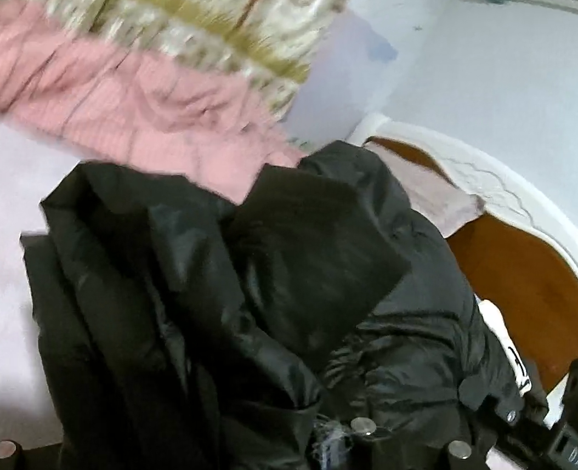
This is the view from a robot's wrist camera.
**Question:** How far apart are the surface at (332, 93) and the surface at (149, 11) in real space, point to point? Tell me briefly.
**Answer:** The estimated distance from the surface at (149, 11) to the surface at (332, 93) is 89.4 centimeters.

**Question:** Depth of the surface at (332, 93) from the viewer? Tell me briefly.
**Answer:** The distance from the camera to the surface at (332, 93) is 149.5 centimeters.

**Question:** Need depth of the surface at (149, 11) from the camera. Tell me briefly.
**Answer:** Looking through the camera, the surface at (149, 11) is about 88.2 centimeters away.

**Question:** How far back from the lens is the surface at (211, 128)? Tell me briefly.
**Answer:** The surface at (211, 128) appears at a camera distance of 67.0 centimeters.

